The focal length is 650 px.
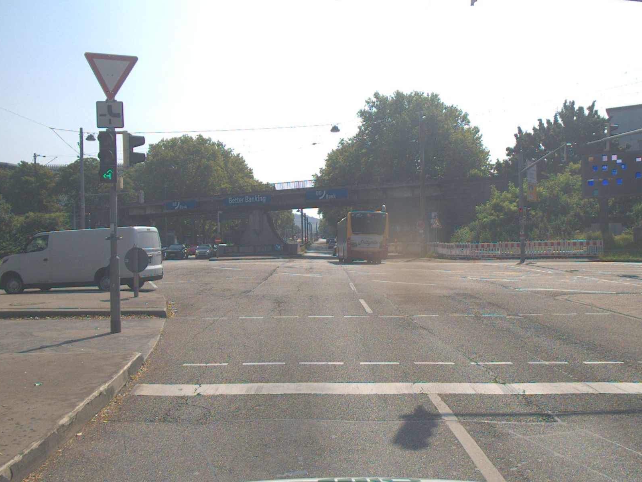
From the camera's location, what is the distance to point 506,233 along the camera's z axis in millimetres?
46179

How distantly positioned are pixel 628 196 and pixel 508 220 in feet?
26.9

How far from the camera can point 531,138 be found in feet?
232

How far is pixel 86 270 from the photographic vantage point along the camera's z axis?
1973 cm

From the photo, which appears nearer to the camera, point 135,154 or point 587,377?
point 587,377

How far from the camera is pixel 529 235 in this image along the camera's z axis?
44.9m

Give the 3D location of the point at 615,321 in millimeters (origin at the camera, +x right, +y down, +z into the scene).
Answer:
(5383, 1412, 11748)

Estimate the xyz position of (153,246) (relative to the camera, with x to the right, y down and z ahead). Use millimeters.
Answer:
(-5113, 168, 19859)

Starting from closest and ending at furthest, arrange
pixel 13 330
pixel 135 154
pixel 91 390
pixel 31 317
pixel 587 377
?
pixel 91 390 → pixel 587 377 → pixel 135 154 → pixel 13 330 → pixel 31 317

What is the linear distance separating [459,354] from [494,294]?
932 cm

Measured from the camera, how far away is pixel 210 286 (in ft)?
69.5

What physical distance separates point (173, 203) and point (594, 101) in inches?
1924

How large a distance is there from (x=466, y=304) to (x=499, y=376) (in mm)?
8132

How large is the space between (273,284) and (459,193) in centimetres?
3781

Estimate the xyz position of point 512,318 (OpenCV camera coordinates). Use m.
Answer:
(3.71, 1.43, 12.44)

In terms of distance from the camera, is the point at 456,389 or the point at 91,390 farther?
the point at 456,389

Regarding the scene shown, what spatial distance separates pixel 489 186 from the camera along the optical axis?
55168 mm

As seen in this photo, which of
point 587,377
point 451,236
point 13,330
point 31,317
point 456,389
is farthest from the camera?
point 451,236

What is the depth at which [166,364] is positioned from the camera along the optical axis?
7.91 meters

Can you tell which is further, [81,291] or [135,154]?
[81,291]

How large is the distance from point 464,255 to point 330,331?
35.5m

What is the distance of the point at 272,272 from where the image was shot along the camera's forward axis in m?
28.4

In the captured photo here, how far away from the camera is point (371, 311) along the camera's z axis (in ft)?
45.3
